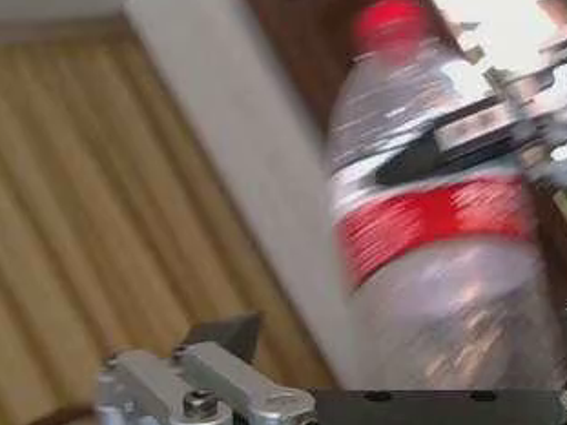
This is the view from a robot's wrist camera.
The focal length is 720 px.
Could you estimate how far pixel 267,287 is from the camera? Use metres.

approx. 2.438 metres

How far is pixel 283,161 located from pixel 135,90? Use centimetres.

approx. 65.0 centimetres

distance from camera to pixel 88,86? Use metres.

approx. 2.481 metres

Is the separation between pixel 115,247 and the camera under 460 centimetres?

yes

